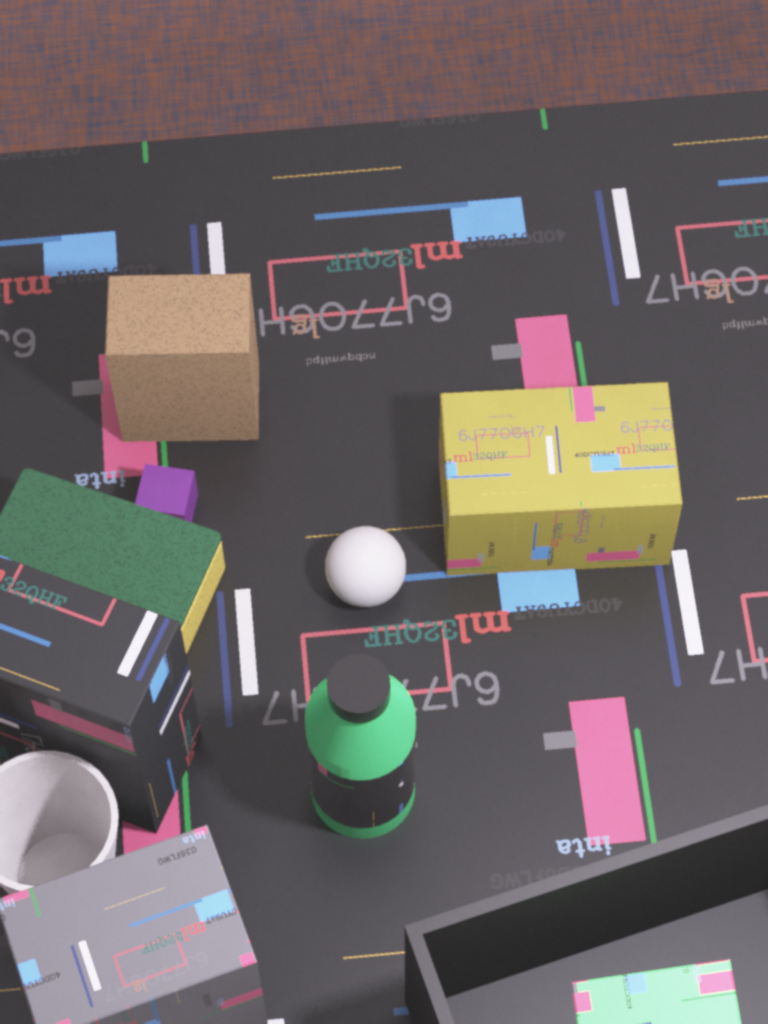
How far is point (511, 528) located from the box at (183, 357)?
0.19 metres
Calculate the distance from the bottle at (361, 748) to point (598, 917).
0.14 metres
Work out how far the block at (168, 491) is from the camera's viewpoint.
1.35 metres
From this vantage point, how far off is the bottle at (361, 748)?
1.19 metres
